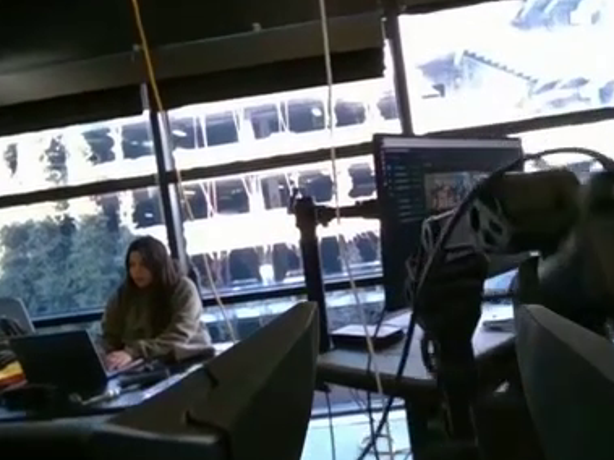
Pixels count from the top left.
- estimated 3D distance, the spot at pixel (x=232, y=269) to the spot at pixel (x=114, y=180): 35.6 in
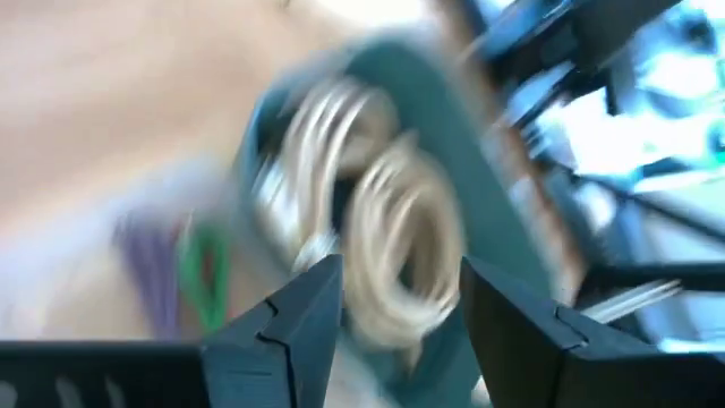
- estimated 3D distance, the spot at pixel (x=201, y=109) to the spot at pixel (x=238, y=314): 6.2 in
